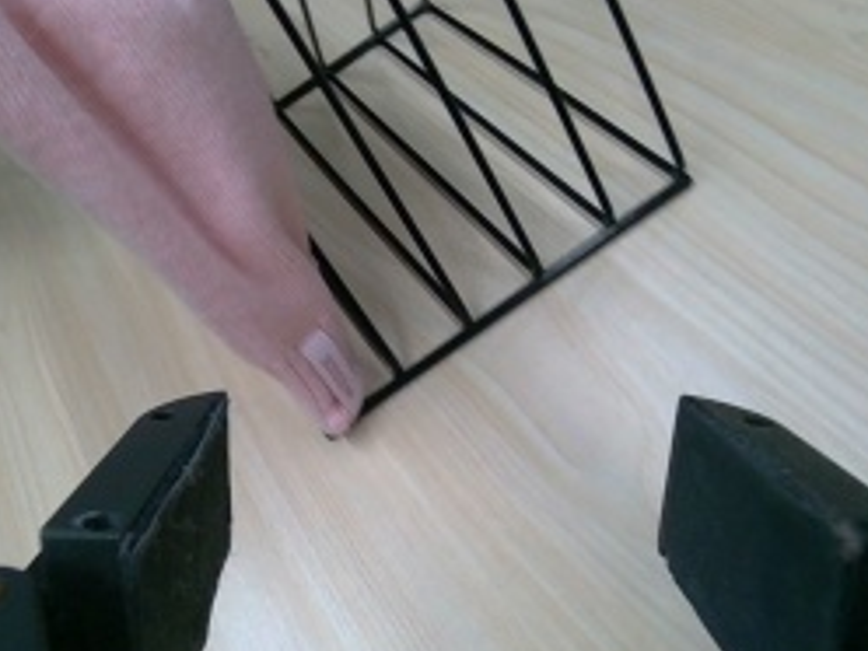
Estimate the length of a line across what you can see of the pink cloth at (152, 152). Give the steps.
Real size ≈ 6.1 cm
Opposite edges: (97, 216), (246, 45)
Apparent size = √((246 − 97)² + (216 − 45)²) = 227 px
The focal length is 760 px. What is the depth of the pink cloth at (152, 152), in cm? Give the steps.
Distance = focal length × real size / apparent size = 760 × 6.1 / 227 = 20.4 cm
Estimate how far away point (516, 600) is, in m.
0.22
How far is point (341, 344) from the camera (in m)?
0.25
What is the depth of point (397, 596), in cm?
23.7
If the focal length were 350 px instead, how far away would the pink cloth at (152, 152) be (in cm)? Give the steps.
Distance = focal length × real size / apparent size = 350 × 6.1 / 227 = 9.4 cm
